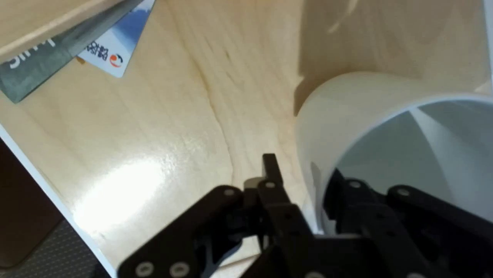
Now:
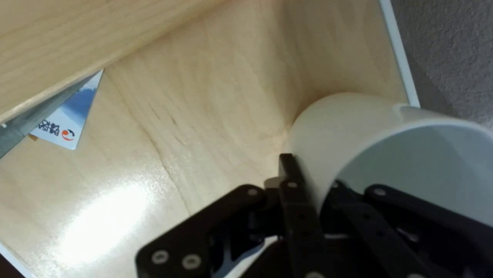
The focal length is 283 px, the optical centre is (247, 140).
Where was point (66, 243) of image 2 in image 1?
[103, 180]
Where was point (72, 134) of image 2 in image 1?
[120, 60]
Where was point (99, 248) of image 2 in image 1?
[135, 188]
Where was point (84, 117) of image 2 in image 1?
[135, 42]
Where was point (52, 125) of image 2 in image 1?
[101, 48]
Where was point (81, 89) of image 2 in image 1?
[134, 10]
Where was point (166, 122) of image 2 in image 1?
[219, 55]
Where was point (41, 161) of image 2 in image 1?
[86, 88]
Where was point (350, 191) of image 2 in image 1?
on the gripper
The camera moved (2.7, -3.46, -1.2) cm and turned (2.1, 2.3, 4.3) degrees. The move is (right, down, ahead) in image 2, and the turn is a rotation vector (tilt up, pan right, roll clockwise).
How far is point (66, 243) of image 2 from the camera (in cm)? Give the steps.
Match in image 1: (103, 180)
Lens distortion: small
Corrected for the turn = (103, 180) rotated by (-2.1, -2.3, -4.3) degrees = (91, 203)
Parallax in y = 203 − 243 = -40 px
Pixels from centre = 203 − 140 = 63 px
Depth = (focal length × move down − pixels from centre × move ahead) / parallax = (283 × (-3.46) − 63 × (-1.2)) / (-40) = (-979.18 − (-75.6)) / (-40) = -903.58 / (-40) = 22.6 cm
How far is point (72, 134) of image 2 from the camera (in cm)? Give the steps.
Match in image 1: (120, 60)
Lens distortion: small
Corrected for the turn = (120, 60) rotated by (-2.1, -2.3, -4.3) degrees = (102, 80)
Parallax in y = 80 − 134 = -54 px
Pixels from centre = 80 − 140 = -60 px
Depth = (focal length × move down − pixels from centre × move ahead) / parallax = (283 × (-3.46) − (-60) × (-1.2)) / (-54) = (-979.18 − 72) / (-54) = -1051.18 / (-54) = 19.5 cm
